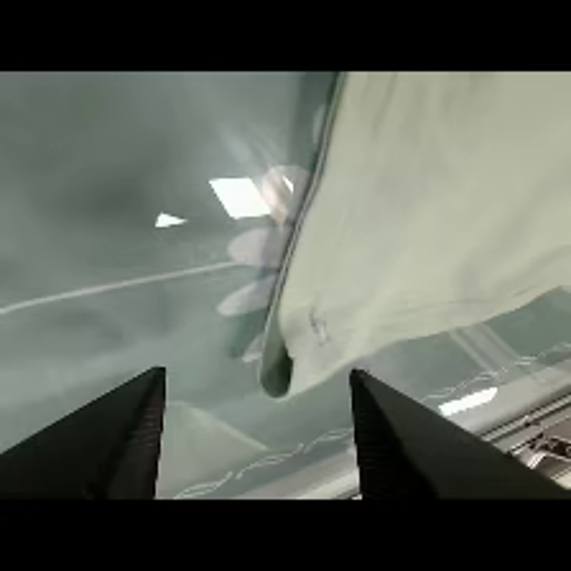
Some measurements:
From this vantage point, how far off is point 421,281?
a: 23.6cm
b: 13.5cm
a
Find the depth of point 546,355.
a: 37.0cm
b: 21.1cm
a
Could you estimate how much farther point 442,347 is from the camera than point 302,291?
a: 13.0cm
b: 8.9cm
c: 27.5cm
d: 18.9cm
b
